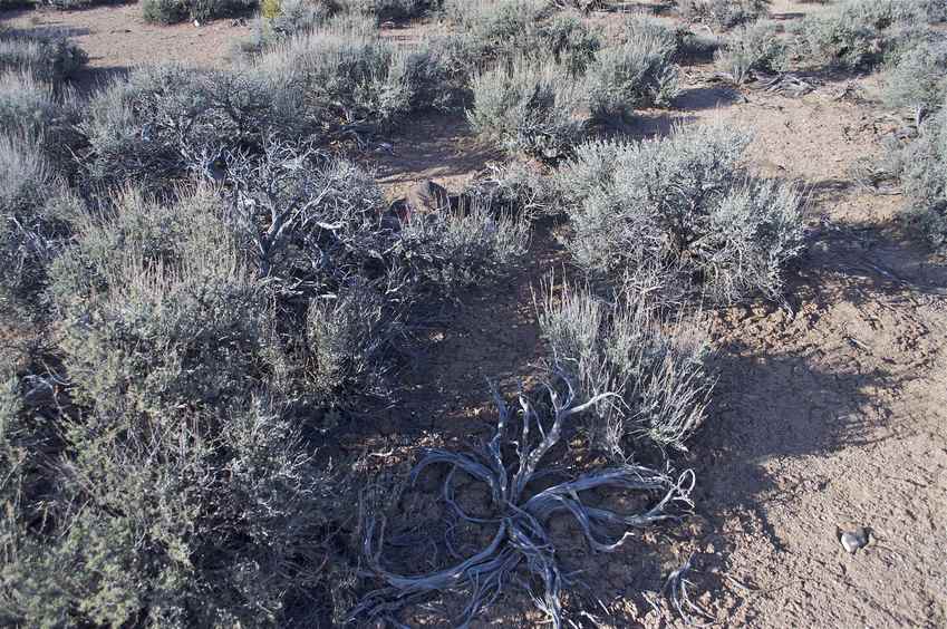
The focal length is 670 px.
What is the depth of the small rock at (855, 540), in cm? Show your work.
Endpoints: (839, 539), (868, 539)
Actual size: about 15.4 cm
Size in the image = 868 - 839 = 29 px
Depth = focal length * actual size / size in the image = 670 * 15.4 / 29 = 355.8 cm
